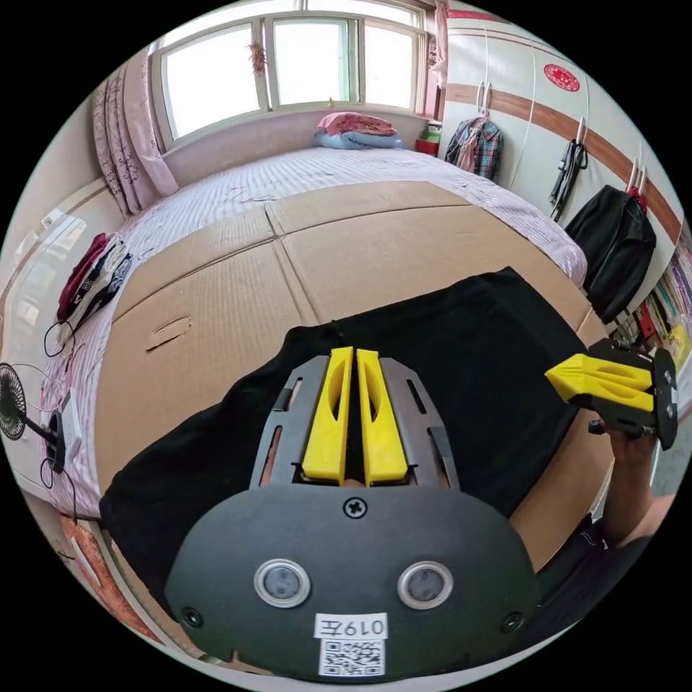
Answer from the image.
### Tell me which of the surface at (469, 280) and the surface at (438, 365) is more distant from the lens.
surface at (469, 280)

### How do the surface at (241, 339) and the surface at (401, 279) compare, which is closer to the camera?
surface at (241, 339)

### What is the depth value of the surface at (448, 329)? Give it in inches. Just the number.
10.9

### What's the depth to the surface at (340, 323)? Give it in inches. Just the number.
11.5

